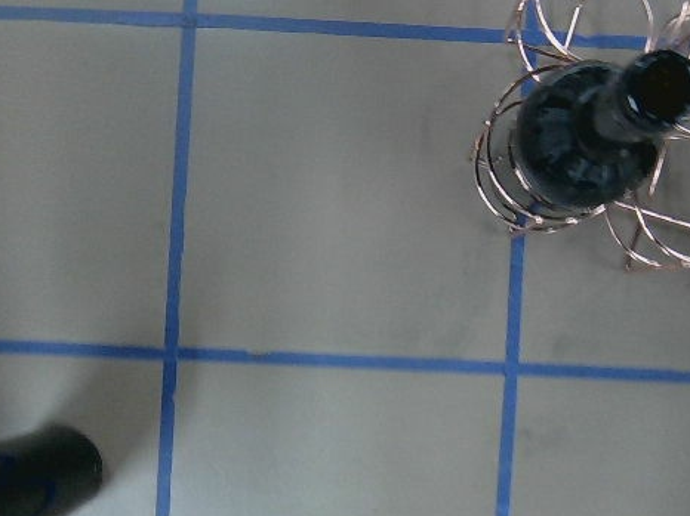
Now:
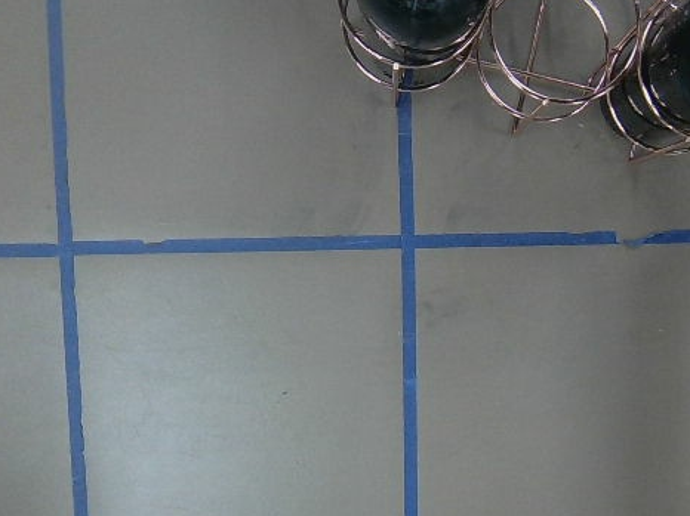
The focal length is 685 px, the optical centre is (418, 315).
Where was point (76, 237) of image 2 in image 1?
[182, 343]
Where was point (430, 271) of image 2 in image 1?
[531, 399]
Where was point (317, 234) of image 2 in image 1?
[421, 354]
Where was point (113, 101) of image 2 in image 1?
[231, 211]
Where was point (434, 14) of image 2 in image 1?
[595, 185]
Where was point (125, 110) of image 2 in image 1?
[242, 220]
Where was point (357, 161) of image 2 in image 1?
[467, 286]
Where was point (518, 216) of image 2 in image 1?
[624, 350]
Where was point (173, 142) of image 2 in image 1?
[287, 255]
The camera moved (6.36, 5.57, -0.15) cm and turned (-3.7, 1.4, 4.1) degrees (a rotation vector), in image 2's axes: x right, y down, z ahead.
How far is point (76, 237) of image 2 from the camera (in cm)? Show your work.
Match in image 1: (182, 343)
Lens distortion: small
Without the rotation = (182, 343) rotated by (3.7, -1.4, -4.1) degrees = (165, 316)
Disparity in x = 165 - 76 = 89 px
Pixels from centre = 165 - 418 = -253 px
Depth = (focal length * move right - pixels from centre * move ahead) / disparity = (685 * 6.36 - (-253) * (-0.15)) / 89 = (4356.6 - 37.95) / 89 = 4318.65 / 89 = 48.5 cm
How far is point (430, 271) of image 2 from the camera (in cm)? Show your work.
Match in image 1: (531, 399)
Lens distortion: small
Without the rotation = (531, 399) rotated by (3.7, -1.4, -4.1) degrees = (517, 347)
Disparity in x = 517 - 430 = 87 px
Pixels from centre = 517 - 418 = 99 px
Depth = (focal length * move right - pixels from centre * move ahead) / disparity = (685 * 6.36 - 99 * (-0.15)) / 87 = (4356.6 - (-14.85)) / 87 = 4371.45 / 87 = 50.2 cm
